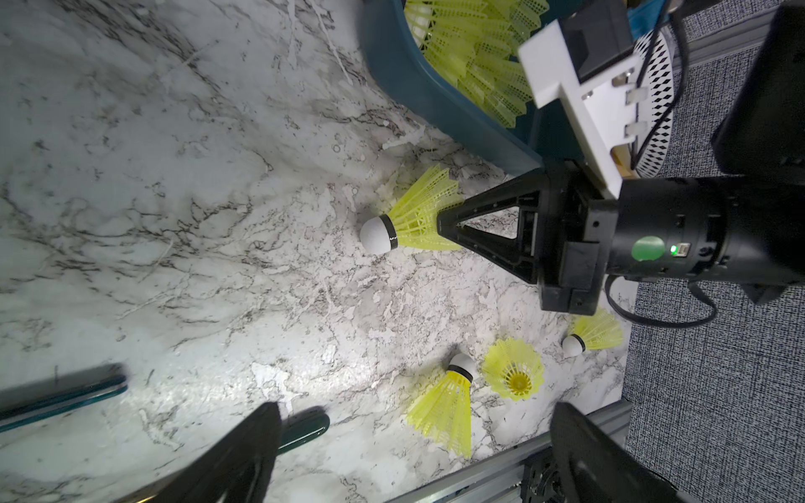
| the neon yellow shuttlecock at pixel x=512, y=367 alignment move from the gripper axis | right by 11.7 cm; down by 16.3 cm |
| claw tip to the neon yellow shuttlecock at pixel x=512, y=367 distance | 26.4 cm |
